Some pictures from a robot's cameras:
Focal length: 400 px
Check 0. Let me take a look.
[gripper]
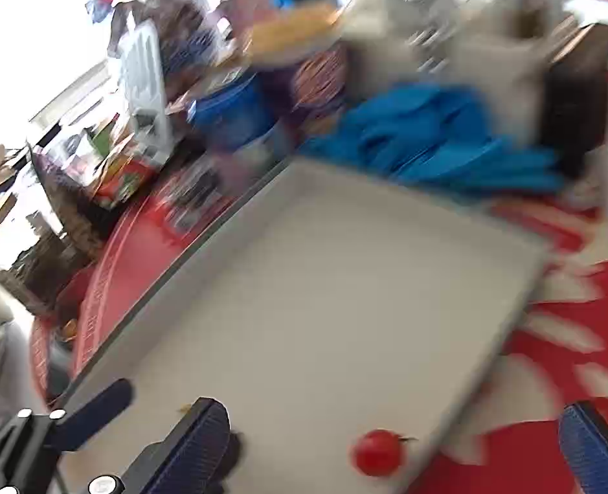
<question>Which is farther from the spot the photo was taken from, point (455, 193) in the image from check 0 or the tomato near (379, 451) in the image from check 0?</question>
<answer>Point (455, 193) in the image from check 0</answer>
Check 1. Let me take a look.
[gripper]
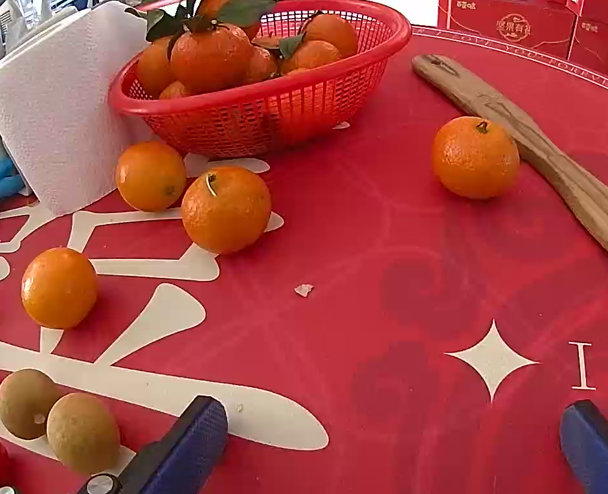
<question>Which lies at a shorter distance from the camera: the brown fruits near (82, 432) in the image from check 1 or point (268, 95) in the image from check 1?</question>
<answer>The brown fruits near (82, 432) in the image from check 1</answer>
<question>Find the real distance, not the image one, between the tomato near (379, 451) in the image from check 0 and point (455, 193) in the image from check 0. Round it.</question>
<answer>18 centimeters</answer>
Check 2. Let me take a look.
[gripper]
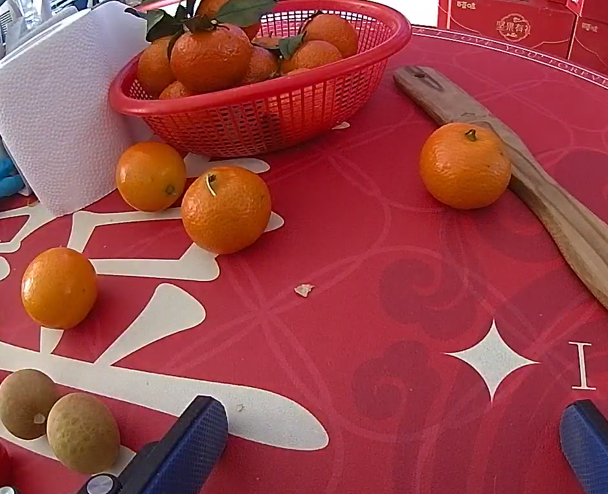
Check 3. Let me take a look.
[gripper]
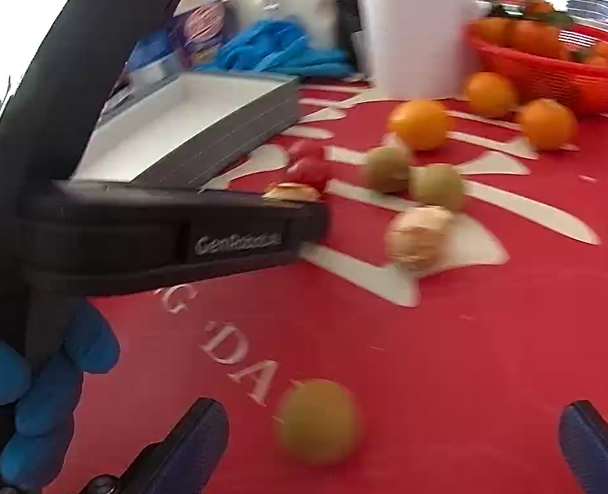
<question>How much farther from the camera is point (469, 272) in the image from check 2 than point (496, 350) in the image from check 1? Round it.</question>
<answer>2 centimeters</answer>
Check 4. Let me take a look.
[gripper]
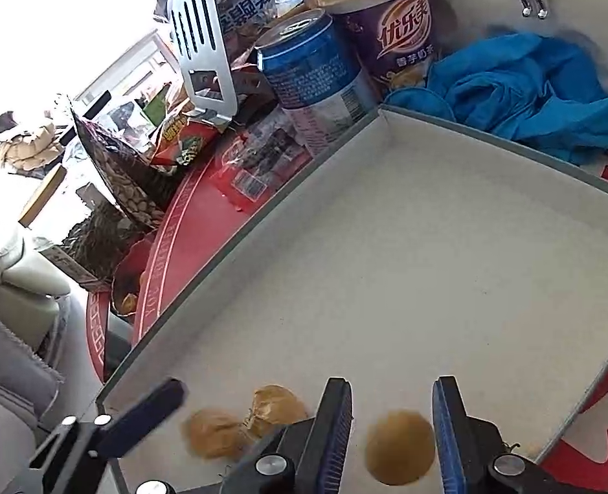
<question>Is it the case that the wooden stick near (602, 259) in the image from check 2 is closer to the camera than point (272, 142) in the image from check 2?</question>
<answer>Yes</answer>
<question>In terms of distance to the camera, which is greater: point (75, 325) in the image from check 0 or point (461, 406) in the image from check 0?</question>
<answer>Point (75, 325) in the image from check 0</answer>
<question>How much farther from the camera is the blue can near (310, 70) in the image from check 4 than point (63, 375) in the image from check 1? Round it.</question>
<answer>10 centimeters</answer>
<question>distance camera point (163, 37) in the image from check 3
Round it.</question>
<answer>40 centimeters</answer>
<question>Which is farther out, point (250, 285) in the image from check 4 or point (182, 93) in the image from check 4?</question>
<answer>Point (182, 93) in the image from check 4</answer>
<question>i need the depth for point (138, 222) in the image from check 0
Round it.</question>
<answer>42 centimeters</answer>
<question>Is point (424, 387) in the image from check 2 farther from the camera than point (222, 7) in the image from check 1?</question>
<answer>No</answer>
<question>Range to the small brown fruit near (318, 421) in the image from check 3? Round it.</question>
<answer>11 centimeters</answer>
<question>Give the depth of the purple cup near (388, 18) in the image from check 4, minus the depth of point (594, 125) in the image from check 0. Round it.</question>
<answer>3 centimeters</answer>
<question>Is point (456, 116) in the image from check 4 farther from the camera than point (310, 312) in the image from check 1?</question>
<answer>Yes</answer>
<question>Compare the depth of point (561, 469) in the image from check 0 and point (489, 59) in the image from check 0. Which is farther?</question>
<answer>Point (489, 59) in the image from check 0</answer>
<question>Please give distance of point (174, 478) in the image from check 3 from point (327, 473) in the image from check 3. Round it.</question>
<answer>6 centimeters</answer>
